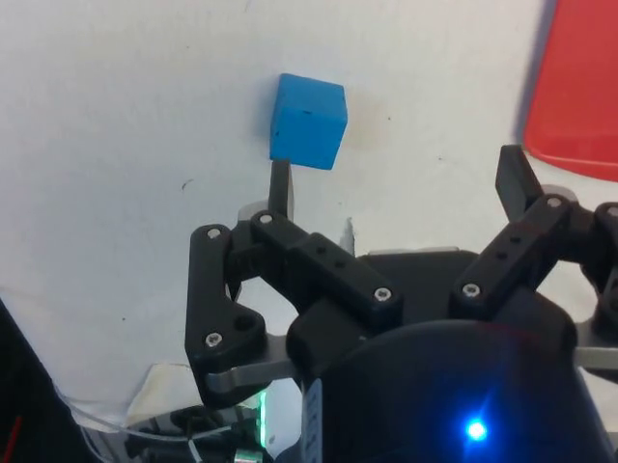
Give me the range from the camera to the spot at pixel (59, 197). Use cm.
~54 cm.

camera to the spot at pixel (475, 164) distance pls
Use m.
~0.51 m.

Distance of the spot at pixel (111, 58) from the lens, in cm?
~44 cm.

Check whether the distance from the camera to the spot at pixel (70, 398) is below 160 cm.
Yes.

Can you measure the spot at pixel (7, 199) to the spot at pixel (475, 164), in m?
~0.42 m.

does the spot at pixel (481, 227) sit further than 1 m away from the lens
No.

